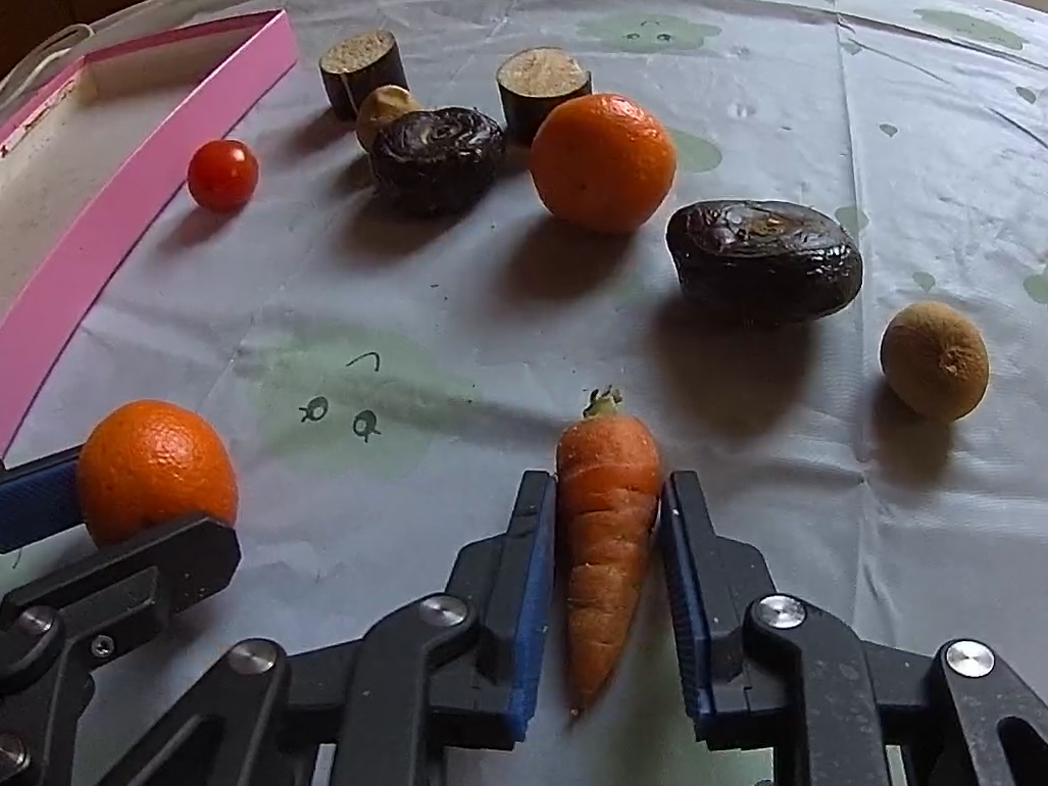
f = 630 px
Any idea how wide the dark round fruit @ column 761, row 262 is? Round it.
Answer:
4 cm
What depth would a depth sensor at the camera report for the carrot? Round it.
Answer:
11 cm
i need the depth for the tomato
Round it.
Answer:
19 cm
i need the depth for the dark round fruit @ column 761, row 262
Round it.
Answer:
13 cm
